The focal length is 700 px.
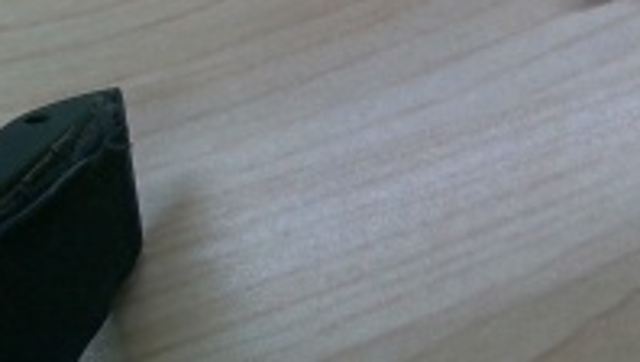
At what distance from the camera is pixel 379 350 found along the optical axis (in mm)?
94

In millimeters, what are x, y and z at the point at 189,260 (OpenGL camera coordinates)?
(-18, -11, -102)

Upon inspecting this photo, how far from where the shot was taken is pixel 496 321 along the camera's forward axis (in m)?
0.093

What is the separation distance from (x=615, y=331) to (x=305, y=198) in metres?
0.046

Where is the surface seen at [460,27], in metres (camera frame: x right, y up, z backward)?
(0.022, 0.024, -0.107)

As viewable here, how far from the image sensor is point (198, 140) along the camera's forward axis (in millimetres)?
107

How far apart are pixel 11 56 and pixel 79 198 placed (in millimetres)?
51

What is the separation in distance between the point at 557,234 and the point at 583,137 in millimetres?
15

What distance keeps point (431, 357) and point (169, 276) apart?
0.037m

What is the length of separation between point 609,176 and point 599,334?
0.86 inches

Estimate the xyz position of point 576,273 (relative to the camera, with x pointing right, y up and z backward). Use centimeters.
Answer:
(3.5, -1.2, -9.3)

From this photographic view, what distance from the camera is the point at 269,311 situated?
9.8 cm

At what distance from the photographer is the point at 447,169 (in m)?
0.100

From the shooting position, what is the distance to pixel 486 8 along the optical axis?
4.21 inches

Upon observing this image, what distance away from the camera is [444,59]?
0.105m

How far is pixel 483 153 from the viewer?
0.328 feet

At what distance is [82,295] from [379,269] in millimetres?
37

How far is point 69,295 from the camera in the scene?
7.7cm
